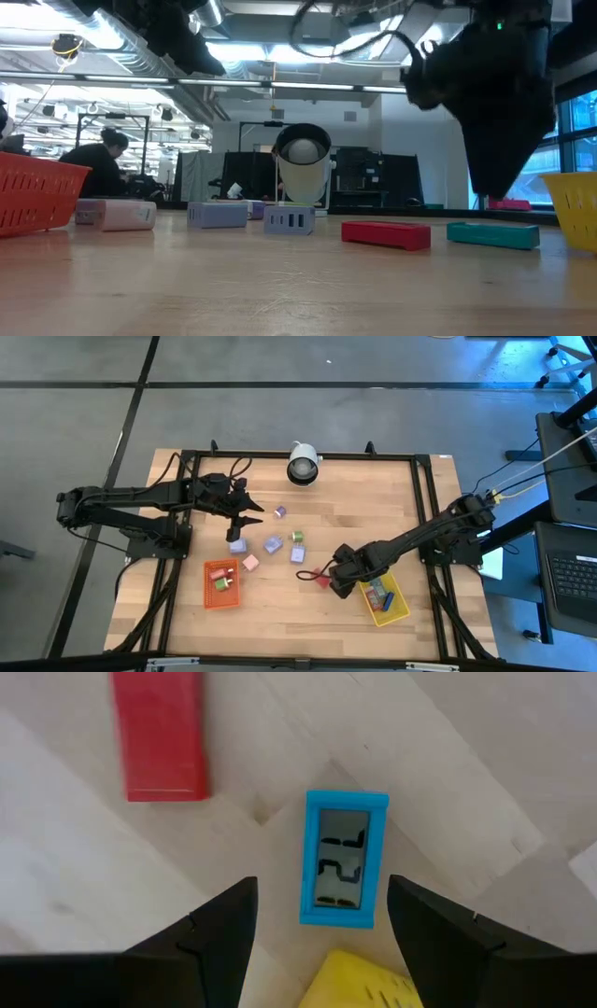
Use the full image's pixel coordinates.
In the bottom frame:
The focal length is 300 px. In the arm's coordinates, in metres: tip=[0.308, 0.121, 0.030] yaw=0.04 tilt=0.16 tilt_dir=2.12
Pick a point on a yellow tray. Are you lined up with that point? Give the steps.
Yellow tray: at (369, 985)
Spot straight below the gripper: (325, 864)
Error right in the picture ≈ 0.019 m
Error up in the picture ≈ -0.047 m
Picture right, in the arm's axes = (cos(yaw), sin(yaw)) = (cos(0.04), sin(0.04)) = (0.999, 0.040)
Picture up, in the arm's axes = (-sin(yaw), cos(yaw)) = (-0.040, 0.999)
Move = error right × picture right + error up × picture up = 0.019 × (0.999, 0.040) + (-0.047) × (-0.040, 0.999) = (0.021, -0.046) m
Target = tip + move = (0.308, 0.121) + (0.021, -0.046) = (0.329, 0.075) m
Length of the move = √(0.021² + (-0.046)²) = 0.051 m
Lined up (within 0.02 m)? 0.051 ≥ 0.02, so no
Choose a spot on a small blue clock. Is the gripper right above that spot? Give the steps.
Small blue clock: at (342, 857)
Spot straight below the gripper: (325, 864)
Error right in the picture ≈ 0.007 m
Error up in the picture ≈ 0.004 m
Picture right, in the arm's axes = (cos(yaw), sin(yaw)) = (cos(0.04), sin(0.04)) = (0.999, 0.040)
Picture up, in the arm's axes = (-sin(yaw), cos(yaw)) = (-0.040, 0.999)
Move = error right × picture right + error up × picture up = 0.007 × (0.999, 0.040) + 0.004 × (-0.040, 0.999) = (0.007, 0.004) m
Target = tip + move = (0.308, 0.121) + (0.007, 0.004) = (0.315, 0.125) m
Length of the move = √(0.007² + 0.004²) = 0.008 m
Lined up (within 0.02 m)? 0.008 < 0.02, so yes
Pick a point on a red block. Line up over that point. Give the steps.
Red block: at (159, 735)
Spot straight below the gripper: (325, 864)
Error right in the picture ≈ -0.070 m
Error up in the picture ≈ 0.056 m
Picture right, in the arm's axes = (cos(yaw), sin(yaw)) = (cos(0.04), sin(0.04)) = (0.999, 0.040)
Picture up, in the arm's axes = (-sin(yaw), cos(yaw)) = (-0.040, 0.999)
Move = error right × picture right + error up × picture up = -0.070 × (0.999, 0.040) + 0.056 × (-0.040, 0.999) = (-0.072, 0.053) m
Target = tip + move = (0.308, 0.121) + (-0.072, 0.053) = (0.236, 0.174) m
Length of the move = √((-0.072)² + 0.053²) = 0.089 m
Lined up to begin with (within 0.02 m)? 0.089 ≥ 0.02, so no
